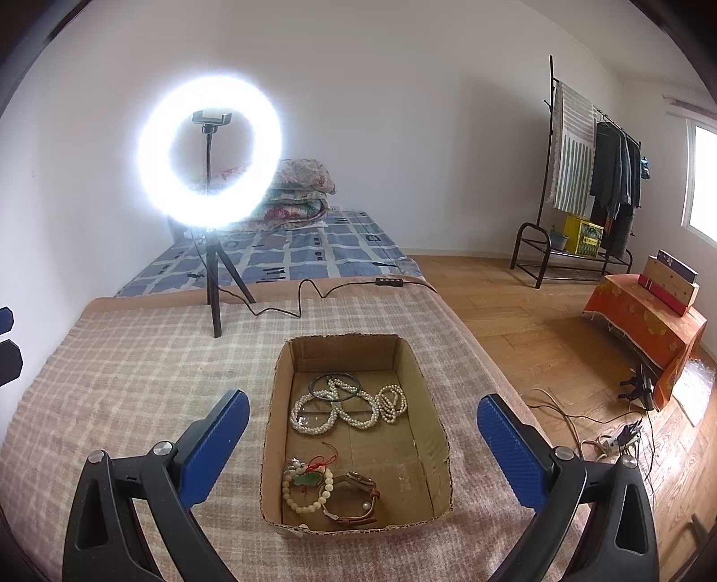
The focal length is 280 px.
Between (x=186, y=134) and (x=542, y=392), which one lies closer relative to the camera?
(x=542, y=392)

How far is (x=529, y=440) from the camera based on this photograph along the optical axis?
2.71 inches

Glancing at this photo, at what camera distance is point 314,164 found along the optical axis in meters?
1.085

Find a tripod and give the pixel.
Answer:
(210, 154)

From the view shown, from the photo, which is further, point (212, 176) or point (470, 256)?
point (470, 256)

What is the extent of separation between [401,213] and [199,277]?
1383 millimetres

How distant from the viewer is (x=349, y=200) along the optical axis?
5.401 ft

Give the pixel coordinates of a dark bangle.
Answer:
[336, 386]

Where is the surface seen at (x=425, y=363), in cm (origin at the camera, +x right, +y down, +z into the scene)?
(10.4, 8.5, 43.3)

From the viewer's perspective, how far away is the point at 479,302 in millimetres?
1345

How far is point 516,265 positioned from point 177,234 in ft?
7.338

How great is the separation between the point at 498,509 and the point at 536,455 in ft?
0.832

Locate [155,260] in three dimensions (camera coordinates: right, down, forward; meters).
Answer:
(-0.848, -0.207, 0.891)

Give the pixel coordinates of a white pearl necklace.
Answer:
(354, 409)

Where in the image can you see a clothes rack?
(591, 179)

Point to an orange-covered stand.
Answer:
(645,322)

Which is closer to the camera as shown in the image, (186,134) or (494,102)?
(186,134)

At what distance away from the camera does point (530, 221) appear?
1.881m

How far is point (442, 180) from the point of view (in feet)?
5.420

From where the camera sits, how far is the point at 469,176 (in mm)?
1651

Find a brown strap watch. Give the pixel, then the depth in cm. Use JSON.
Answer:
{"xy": [359, 497], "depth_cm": 23.7}

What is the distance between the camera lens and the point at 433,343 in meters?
0.476

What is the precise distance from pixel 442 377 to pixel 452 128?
1753 millimetres
